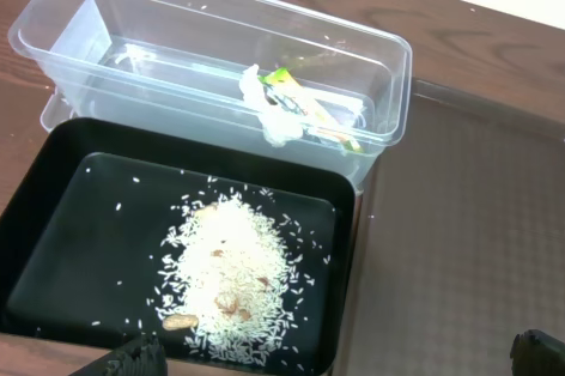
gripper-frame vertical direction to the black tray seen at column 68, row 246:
down
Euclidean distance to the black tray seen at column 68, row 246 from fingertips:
12.9 inches
